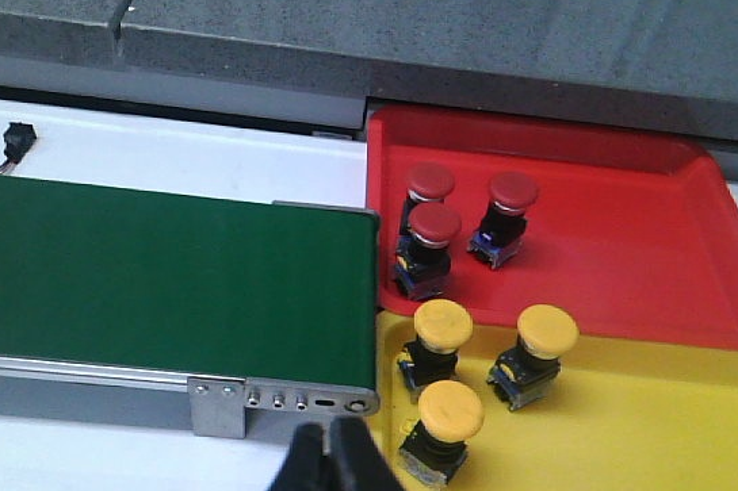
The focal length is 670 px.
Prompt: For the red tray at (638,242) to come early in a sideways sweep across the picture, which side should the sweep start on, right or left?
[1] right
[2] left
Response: 1

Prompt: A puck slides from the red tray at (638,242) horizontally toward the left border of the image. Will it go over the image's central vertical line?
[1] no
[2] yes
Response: 2

